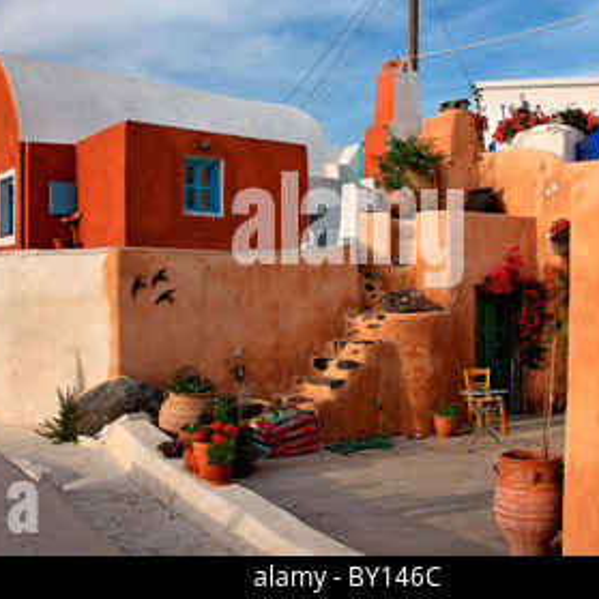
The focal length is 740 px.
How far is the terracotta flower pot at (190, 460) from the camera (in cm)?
743.4
